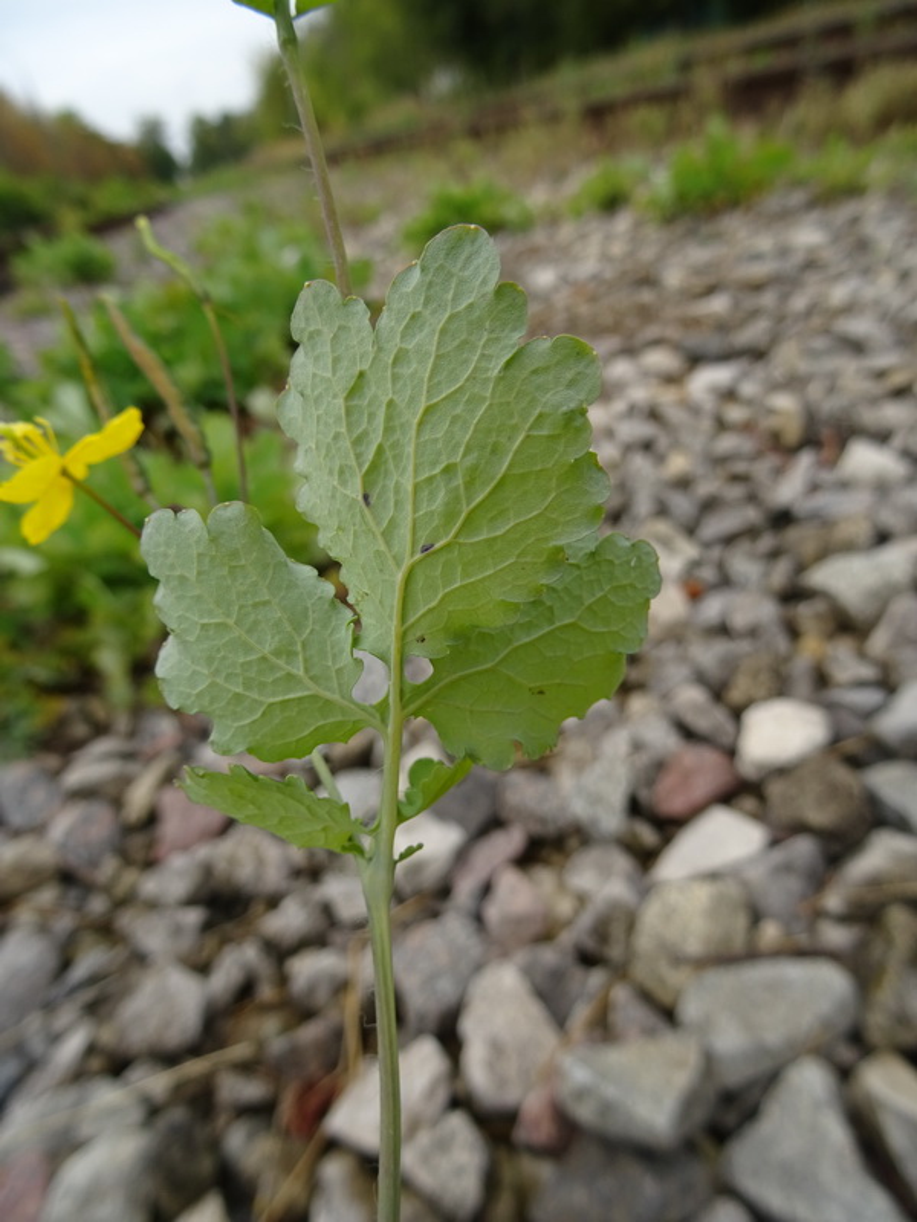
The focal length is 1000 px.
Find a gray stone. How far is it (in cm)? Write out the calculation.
Pixel: (766, 1013)
Opposite edges: (680, 1025), (858, 993)
Apparent size = √((858 − 680)² + (1025 − 993)²) = 181 px
Physical size ≈ 4.4 cm
Distance = focal length × physical size / apparent size = 1000 × 4.4 / 181 = 24.3 cm
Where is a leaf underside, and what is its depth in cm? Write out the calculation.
Pixel: (414, 533)
Opposite edges: (300, 753), (524, 300)
Apparent size = √((524 − 300)² + (753 − 300)²) = 505 px
Physical size ≈ 7.5 cm
Distance = focal length × physical size / apparent size = 1000 × 7.5 / 505 = 14.9 cm
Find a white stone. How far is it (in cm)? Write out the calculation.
Pixel: (503, 1039)
Opposite edges: (500, 1114), (506, 963)
Apparent size = √((506 − 500)² + (1114 − 963)²) = 151 px
Physical size ≈ 3.9 cm
Distance = focal length × physical size / apparent size = 1000 × 3.9 / 151 = 25.8 cm
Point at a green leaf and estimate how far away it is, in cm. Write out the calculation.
Pixel: (442, 446)
Opposite edges: (427, 248), (448, 645)
Apparent size = √((448 − 427)² + (645 − 248)²) = 398 px
Physical size ≈ 5.7 cm
Distance = focal length × physical size / apparent size = 1000 × 5.7 / 398 = 14.3 cm
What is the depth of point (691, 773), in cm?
32.4
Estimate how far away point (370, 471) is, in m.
0.147
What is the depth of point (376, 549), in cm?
15.1
